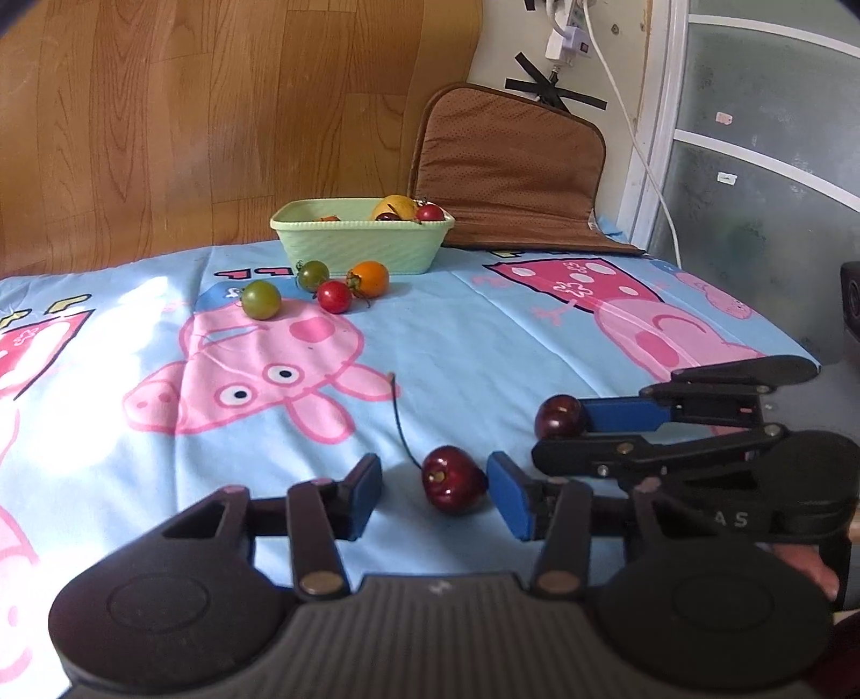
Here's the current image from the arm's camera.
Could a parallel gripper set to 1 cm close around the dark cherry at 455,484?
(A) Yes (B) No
(B)

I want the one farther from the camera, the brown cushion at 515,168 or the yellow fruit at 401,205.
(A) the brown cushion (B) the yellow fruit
(A)

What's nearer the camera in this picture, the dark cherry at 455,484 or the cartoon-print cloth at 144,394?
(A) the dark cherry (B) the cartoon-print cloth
(A)

